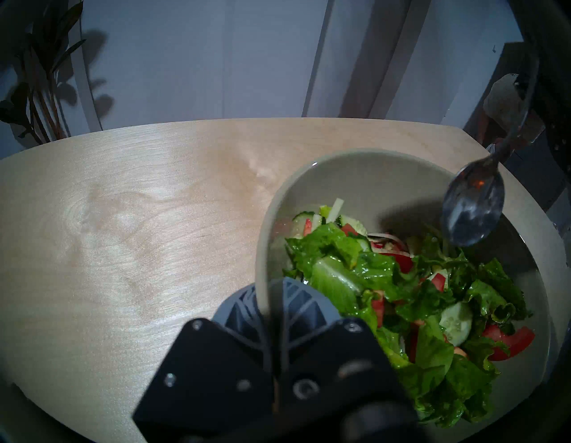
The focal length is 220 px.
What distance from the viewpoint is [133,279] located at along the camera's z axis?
0.171m

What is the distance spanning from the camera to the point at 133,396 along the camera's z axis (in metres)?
0.117

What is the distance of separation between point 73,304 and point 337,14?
179.5cm

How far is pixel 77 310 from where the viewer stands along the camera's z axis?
0.144 meters

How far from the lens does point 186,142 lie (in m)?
0.305

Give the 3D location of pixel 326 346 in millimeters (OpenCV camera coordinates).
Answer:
(15, 41, 67)

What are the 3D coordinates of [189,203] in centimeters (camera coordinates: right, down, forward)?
(-10.0, -1.8, 23.3)

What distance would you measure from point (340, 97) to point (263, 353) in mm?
1940

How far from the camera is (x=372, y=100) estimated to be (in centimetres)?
176.3

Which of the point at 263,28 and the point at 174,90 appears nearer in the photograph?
the point at 263,28

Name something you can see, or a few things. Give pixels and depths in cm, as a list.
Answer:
- salad (416, 310): 14.5 cm

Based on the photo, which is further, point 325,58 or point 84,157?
point 325,58

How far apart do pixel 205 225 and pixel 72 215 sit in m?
0.146

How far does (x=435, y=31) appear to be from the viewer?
120.2cm

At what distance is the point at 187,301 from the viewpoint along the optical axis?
168 mm

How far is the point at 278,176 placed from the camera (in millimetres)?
286

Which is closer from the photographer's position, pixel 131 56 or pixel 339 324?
pixel 339 324

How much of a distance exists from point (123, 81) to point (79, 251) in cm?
139.3
